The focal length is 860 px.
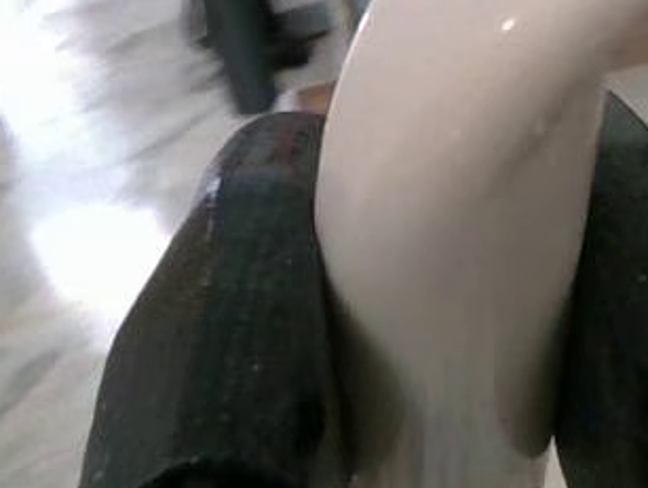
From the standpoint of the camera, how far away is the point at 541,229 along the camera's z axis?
2.36 inches

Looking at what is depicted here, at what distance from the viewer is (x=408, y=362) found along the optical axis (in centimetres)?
6.7

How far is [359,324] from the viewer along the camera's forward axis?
67mm

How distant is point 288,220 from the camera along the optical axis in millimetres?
70

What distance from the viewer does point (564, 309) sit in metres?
0.067

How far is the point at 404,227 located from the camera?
0.194 feet

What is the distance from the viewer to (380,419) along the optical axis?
0.073 meters

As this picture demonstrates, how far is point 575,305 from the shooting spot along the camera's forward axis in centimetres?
6.8
